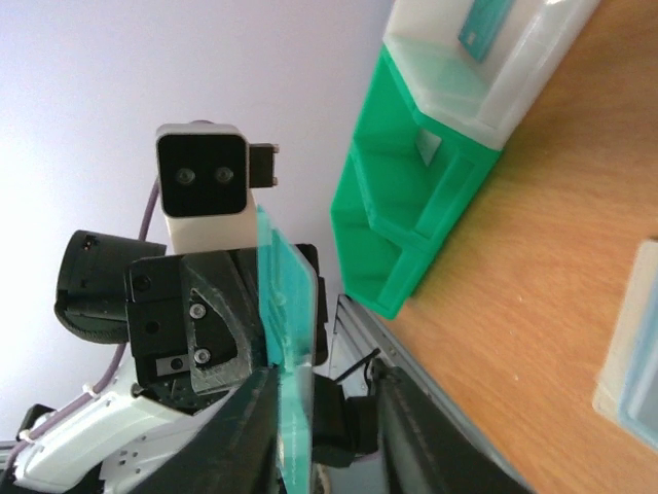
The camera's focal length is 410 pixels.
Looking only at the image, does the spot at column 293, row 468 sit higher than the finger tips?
No.

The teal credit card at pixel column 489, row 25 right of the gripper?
yes

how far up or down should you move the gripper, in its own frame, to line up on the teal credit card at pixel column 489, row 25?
Shift 9.2 centimetres up.

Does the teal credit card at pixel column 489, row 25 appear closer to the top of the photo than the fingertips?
Yes.

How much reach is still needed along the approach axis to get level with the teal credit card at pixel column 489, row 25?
Close to 33.6 centimetres.

